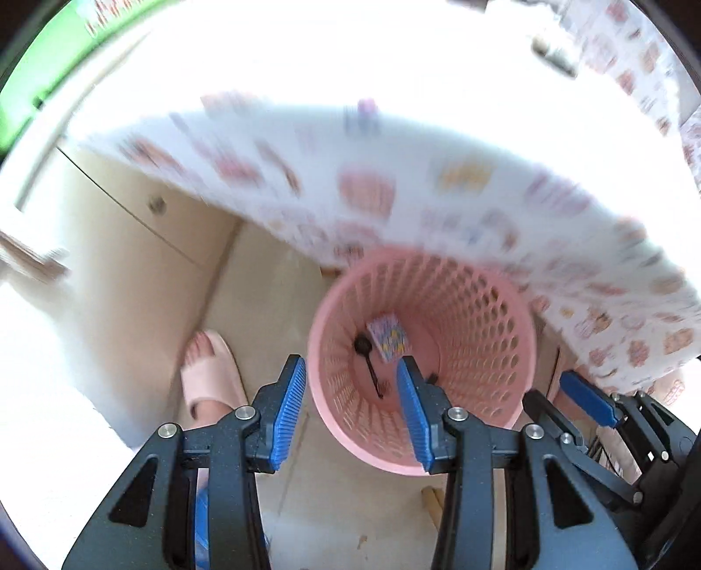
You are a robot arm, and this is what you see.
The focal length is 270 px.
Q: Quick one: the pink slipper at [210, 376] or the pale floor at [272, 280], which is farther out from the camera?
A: pale floor
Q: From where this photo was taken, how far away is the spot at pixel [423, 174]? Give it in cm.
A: 7.3
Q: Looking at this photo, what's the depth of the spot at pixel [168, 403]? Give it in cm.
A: 37.3
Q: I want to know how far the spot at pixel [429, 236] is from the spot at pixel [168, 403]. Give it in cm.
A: 49.2
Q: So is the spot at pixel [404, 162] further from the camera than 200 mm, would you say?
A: No
